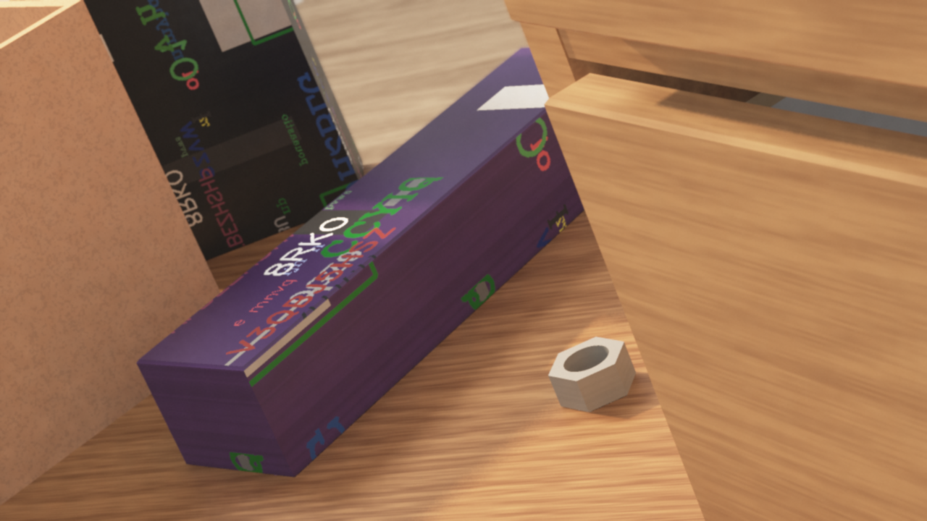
Operator: Compared with point x=745, y=344, is the nut near x=592, y=374 closer to the camera?
Robot: no
Operator: depth from camera for the box near x=368, y=284
Robot: 0.629 meters
Operator: Work out whether point x=465, y=160 or point x=424, y=121 is the more distant one.
Robot: point x=424, y=121
Operator: Now determine: point x=461, y=208 or point x=415, y=120, which is farther from the camera?
Robot: point x=415, y=120
Operator: How far is point x=87, y=124 from where the picture was taken?
Robot: 0.674 meters
Operator: What distance is point x=233, y=460 from the camera at?
Robot: 0.624 meters
